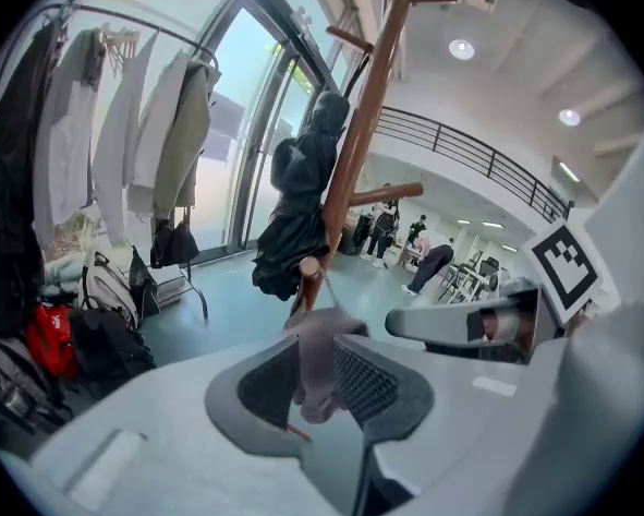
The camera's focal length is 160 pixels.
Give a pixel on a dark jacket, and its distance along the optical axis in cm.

column 300, row 214, 18.6cm

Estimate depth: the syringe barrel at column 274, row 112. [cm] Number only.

not in frame

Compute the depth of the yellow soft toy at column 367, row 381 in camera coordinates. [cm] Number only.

not in frame

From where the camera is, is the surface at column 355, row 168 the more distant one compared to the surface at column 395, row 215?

no

